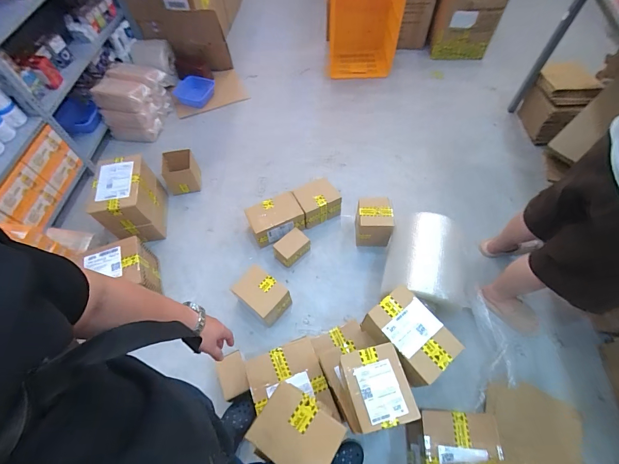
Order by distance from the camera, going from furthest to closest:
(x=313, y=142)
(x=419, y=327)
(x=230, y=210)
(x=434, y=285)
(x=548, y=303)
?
1. (x=313, y=142)
2. (x=230, y=210)
3. (x=548, y=303)
4. (x=434, y=285)
5. (x=419, y=327)

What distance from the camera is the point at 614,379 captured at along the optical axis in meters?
1.185

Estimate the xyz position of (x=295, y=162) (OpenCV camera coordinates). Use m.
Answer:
(-0.083, -0.408, 1.839)

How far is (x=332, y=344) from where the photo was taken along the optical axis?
1.155 m

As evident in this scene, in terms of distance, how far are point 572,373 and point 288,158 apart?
1.630 meters

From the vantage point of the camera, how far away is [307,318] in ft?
4.539

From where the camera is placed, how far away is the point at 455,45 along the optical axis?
86.67 inches

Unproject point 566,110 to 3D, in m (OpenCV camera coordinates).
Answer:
(1.389, -0.659, 1.703)

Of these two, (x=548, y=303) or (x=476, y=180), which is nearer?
(x=548, y=303)

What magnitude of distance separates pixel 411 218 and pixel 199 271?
100.5cm

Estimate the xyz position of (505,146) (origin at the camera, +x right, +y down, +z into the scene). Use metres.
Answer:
(1.156, -0.504, 1.861)

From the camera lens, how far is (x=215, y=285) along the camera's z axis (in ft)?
4.795

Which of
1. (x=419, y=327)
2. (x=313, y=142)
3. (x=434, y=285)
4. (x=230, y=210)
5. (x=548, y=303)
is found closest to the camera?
(x=419, y=327)

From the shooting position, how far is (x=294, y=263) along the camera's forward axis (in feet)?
4.906

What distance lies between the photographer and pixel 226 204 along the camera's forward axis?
169.9cm

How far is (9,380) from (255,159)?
70.81 inches

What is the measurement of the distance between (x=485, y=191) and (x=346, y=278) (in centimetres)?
95.5

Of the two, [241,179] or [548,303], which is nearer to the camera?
[548,303]

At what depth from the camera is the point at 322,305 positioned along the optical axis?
1.401 m

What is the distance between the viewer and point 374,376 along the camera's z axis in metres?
0.857

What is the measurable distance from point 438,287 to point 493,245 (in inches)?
17.14

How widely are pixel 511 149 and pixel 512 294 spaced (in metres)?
1.039
